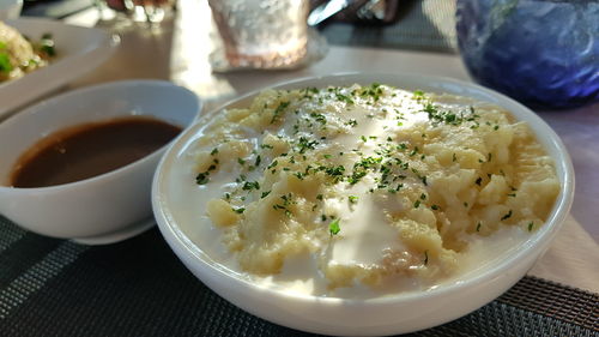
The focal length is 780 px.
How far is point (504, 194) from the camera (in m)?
0.30
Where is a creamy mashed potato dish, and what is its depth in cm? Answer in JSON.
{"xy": [363, 188], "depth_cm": 29.8}
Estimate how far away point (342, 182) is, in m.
0.30
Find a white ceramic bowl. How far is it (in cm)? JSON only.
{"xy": [379, 307], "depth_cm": 25.9}
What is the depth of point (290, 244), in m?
0.28
